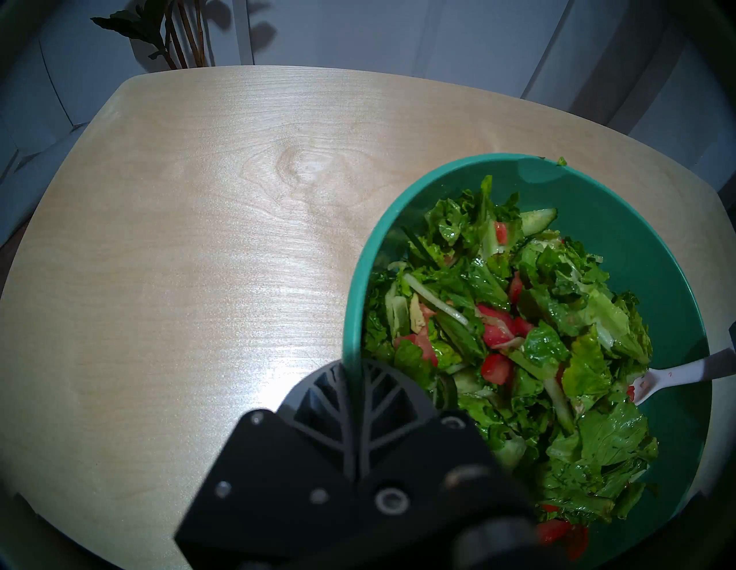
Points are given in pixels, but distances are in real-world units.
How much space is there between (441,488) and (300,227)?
19.5 cm

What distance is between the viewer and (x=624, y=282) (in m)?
0.170

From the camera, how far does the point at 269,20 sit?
103.3cm

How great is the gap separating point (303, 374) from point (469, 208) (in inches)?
5.50

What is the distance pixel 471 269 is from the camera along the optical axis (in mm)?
145

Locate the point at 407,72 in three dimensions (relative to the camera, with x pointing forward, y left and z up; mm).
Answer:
(1274, -225, 1048)

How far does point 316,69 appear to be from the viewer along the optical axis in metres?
0.315

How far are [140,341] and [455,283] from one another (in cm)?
19.8

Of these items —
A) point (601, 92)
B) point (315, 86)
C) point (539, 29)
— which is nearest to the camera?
point (315, 86)

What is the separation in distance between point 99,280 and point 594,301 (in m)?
0.328

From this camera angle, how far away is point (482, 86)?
45.65 inches

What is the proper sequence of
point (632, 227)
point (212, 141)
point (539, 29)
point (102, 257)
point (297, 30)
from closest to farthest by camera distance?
point (632, 227) → point (102, 257) → point (212, 141) → point (539, 29) → point (297, 30)

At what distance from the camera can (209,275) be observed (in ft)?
0.623

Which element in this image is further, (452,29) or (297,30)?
(297,30)

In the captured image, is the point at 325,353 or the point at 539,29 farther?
the point at 539,29

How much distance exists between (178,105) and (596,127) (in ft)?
1.870

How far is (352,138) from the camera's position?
265 millimetres

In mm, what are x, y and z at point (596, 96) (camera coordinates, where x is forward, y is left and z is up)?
(1252, -1336, 1061)

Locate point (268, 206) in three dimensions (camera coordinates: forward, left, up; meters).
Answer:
(0.220, 0.075, 0.061)

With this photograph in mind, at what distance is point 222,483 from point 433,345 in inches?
4.19

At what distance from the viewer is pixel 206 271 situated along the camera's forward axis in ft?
0.626

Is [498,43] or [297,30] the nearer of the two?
[498,43]

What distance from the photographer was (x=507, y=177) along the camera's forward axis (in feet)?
0.524
